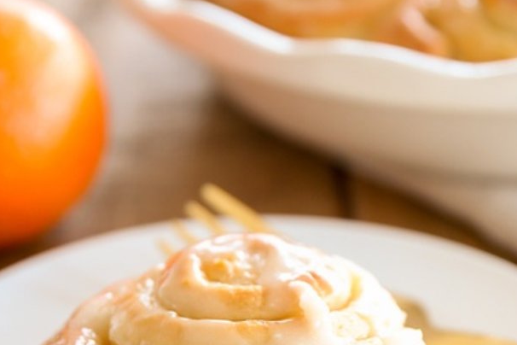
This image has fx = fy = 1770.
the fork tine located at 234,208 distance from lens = 44.2 centimeters
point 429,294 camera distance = 41.9 centimeters
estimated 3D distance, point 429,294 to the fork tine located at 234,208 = 5.7 centimeters
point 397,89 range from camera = 43.3 centimeters
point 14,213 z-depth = 45.0 centimeters
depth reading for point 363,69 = 43.3 centimeters
